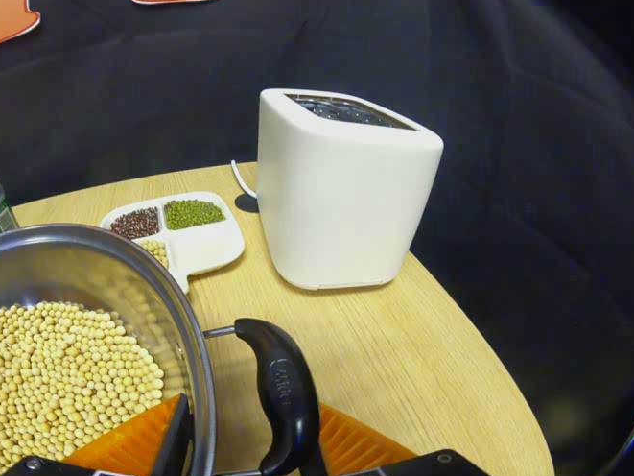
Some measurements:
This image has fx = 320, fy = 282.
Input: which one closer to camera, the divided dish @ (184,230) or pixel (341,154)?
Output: pixel (341,154)
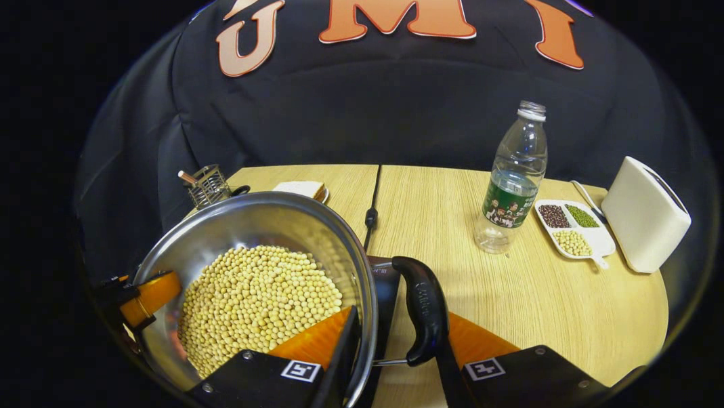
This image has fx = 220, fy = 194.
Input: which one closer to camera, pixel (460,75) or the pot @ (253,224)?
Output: pot @ (253,224)
